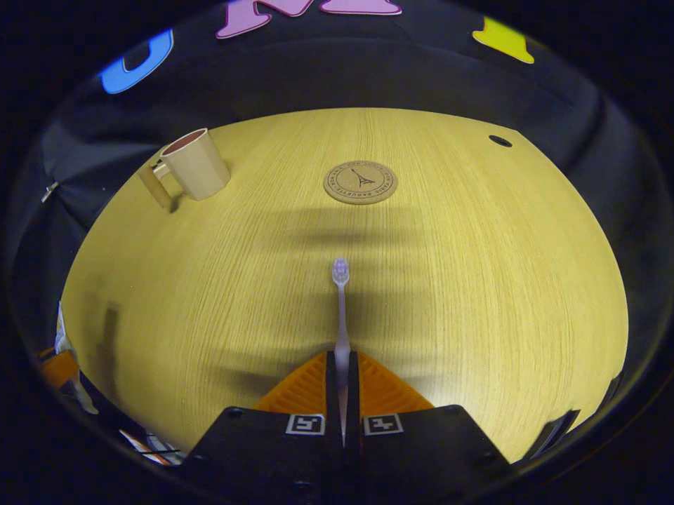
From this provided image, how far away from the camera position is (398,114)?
400 mm

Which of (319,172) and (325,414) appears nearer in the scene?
(325,414)

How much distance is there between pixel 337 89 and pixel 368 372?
57.0 cm

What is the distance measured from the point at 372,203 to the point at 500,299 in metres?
0.176

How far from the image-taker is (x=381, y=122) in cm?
37.6

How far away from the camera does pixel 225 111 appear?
1.394ft

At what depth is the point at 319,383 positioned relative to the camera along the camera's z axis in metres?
0.096

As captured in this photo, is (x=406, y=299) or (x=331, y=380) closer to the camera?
(x=331, y=380)

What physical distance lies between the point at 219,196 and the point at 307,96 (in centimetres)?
36.7

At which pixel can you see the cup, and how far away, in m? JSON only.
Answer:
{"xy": [196, 167], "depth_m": 0.239}

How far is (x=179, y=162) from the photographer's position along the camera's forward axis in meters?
0.219

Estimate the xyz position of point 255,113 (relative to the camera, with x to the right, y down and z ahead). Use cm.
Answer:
(-20.9, -41.4, 45.2)

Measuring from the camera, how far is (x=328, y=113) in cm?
42.6

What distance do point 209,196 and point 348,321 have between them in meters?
0.276

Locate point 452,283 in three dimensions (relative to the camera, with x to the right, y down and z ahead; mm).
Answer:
(103, 31, 181)

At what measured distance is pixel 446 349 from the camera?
0.488 ft

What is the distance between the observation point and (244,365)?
0.156 m

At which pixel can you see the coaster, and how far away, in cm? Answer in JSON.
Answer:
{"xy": [361, 182], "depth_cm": 26.5}

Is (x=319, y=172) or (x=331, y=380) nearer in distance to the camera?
(x=331, y=380)
